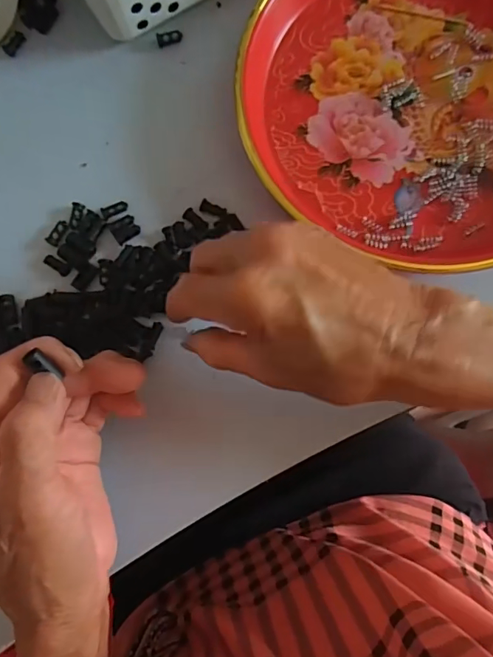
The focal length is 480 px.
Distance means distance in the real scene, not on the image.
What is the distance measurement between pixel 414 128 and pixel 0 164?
263 millimetres

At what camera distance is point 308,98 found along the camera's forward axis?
0.980ft

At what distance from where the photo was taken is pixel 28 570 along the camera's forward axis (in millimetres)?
186

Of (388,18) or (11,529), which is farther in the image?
(388,18)

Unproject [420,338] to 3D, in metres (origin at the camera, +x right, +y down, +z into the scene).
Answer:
(0.071, 0.004, 0.195)

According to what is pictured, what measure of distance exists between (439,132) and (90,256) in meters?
0.226

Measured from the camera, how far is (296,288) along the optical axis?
0.188 m

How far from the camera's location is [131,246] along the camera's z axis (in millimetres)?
291

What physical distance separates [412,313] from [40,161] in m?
0.250

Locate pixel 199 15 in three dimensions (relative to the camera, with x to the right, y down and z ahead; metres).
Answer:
(-0.031, -0.205, 0.312)

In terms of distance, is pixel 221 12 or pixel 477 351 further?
pixel 221 12

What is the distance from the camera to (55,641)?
0.659ft

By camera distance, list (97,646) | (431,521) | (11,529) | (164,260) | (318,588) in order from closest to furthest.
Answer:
(11,529), (97,646), (164,260), (318,588), (431,521)

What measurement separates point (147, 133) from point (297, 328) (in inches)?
7.59

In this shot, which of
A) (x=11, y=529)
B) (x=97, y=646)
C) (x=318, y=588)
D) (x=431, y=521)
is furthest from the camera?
(x=431, y=521)

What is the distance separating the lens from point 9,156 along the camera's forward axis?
30.7 centimetres

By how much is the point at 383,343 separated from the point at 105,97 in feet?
0.808

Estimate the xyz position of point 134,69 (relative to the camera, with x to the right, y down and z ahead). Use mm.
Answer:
(-74, -171, 313)

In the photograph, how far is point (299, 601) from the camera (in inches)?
12.51

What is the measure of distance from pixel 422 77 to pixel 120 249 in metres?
0.215

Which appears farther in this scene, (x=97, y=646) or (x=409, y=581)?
(x=409, y=581)

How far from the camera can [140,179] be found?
0.989 feet

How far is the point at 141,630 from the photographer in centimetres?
37.4
